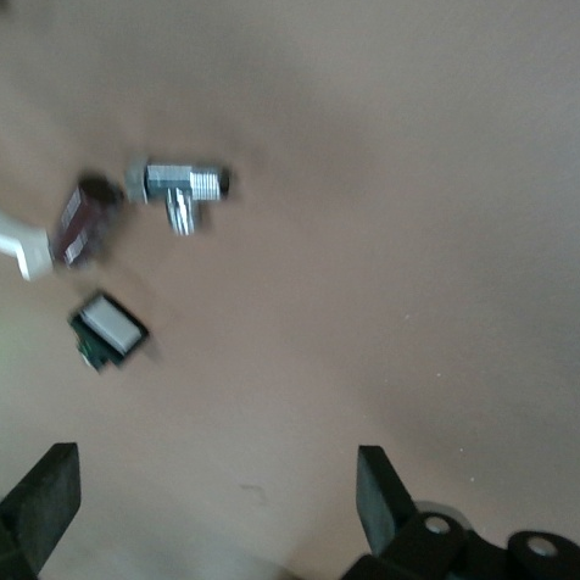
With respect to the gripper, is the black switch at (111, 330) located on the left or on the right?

left

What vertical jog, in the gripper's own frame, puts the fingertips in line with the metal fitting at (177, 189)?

up 11.0 cm

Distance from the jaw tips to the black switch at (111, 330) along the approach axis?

17.3 cm

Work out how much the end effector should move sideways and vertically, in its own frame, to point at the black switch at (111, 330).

left 8.6 cm; up 2.0 cm

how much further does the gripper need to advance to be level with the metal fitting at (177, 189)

10.7 cm

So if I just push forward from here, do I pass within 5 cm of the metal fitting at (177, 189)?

nope

